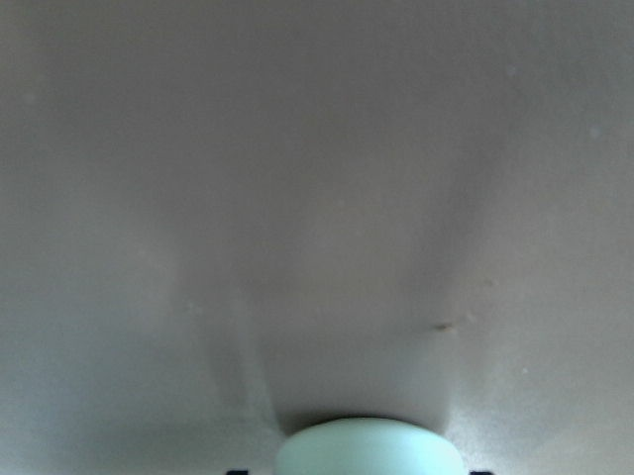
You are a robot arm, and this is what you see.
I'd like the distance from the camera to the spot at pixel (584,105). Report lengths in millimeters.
62 millimeters.
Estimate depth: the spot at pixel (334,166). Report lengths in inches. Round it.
3 inches.
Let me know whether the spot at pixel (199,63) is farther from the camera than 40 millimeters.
Yes.
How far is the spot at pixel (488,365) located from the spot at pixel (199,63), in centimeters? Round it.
10 centimeters.
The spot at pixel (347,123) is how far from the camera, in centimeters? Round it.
7 centimeters.
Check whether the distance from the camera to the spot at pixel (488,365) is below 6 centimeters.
No.
